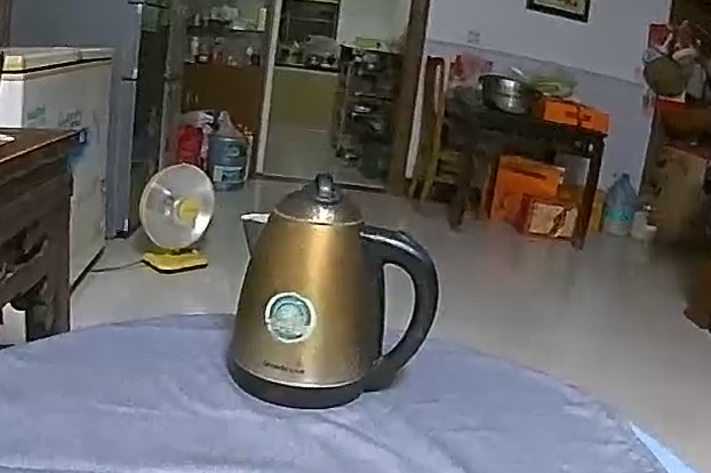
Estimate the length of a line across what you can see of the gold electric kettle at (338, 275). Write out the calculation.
Actual span ≈ 21.6 cm
Opposite edges: (325, 407), (346, 197)
Apparent span = sqrt((346 - 325)^2 + (407 - 197)^2) = 211 px
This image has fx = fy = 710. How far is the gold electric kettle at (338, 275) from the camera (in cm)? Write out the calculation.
Depth = focal length * actual span / apparent span = 710 * 21.6 / 211 = 72.7 cm
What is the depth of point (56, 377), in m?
0.718
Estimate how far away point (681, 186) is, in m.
4.401
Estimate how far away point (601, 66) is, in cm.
437.8
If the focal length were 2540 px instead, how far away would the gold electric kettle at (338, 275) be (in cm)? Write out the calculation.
Depth = focal length * actual span / apparent span = 2540 * 21.6 / 211 = 260.0 cm
